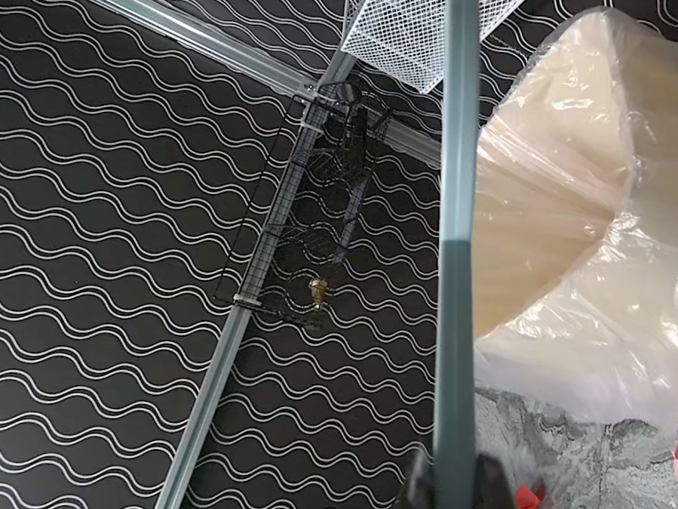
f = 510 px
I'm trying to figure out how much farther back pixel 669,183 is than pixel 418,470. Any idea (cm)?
Around 13.7 centimetres deeper.
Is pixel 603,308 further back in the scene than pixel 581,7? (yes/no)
No.
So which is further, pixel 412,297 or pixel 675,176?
Pixel 412,297 is further.
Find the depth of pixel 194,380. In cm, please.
Pixel 194,380 sits about 85.6 centimetres away.
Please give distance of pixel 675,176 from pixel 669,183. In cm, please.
They're about 0.6 centimetres apart.
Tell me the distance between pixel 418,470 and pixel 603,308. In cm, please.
About 20.7 centimetres, straight-line.
